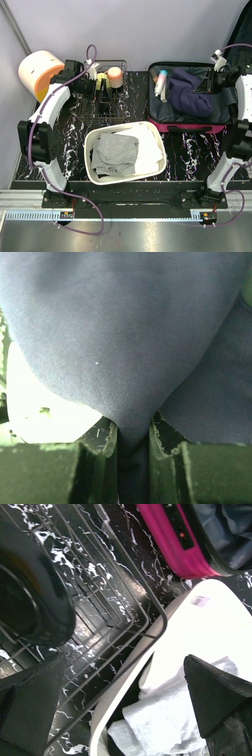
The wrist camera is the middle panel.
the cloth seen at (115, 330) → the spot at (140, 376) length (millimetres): 29
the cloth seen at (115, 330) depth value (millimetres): 115
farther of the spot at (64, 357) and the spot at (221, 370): spot at (221, 370)
